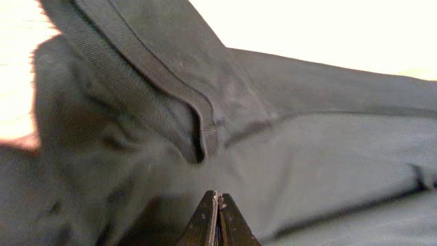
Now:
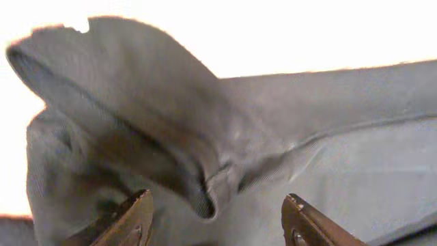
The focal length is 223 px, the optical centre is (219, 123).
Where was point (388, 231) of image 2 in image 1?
[334, 201]
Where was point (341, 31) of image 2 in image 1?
[325, 31]
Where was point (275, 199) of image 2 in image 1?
[252, 160]
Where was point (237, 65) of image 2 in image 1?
[241, 39]
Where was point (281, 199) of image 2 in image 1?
[257, 161]
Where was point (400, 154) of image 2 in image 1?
[352, 140]
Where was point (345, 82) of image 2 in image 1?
[322, 73]
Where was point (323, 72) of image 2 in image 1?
[307, 61]
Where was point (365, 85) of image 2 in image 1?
[336, 80]
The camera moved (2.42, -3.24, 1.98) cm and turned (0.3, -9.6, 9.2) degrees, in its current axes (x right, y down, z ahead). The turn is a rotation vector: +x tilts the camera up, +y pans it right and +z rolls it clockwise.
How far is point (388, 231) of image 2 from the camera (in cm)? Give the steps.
Match in image 1: (334, 201)
Lens distortion: small
With the camera's turn undone = (334, 201) rotated by (-0.3, 9.6, -9.2) degrees = (400, 187)
Disparity in y = 187 - 231 = -44 px
Pixels from centre = 187 - 123 = 64 px
Depth = (focal length * move down - pixels from centre * move ahead) / disparity = (223 * (-3.24) - 64 * 1.98) / (-44) = (-722.52 - 126.72) / (-44) = -849.24 / (-44) = 19.3 cm
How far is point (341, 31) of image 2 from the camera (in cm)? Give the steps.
Match in image 1: (325, 31)
Lens distortion: small
With the camera's turn undone = (325, 31) rotated by (-0.3, 9.6, -9.2) degrees = (356, 3)
Disparity in y = 3 - 31 = -28 px
Pixels from centre = 3 - 123 = -120 px
Depth = (focal length * move down - pixels from centre * move ahead) / disparity = (223 * (-3.24) - (-120) * 1.98) / (-28) = (-722.52 - (-237.6)) / (-28) = -484.92 / (-28) = 17.3 cm
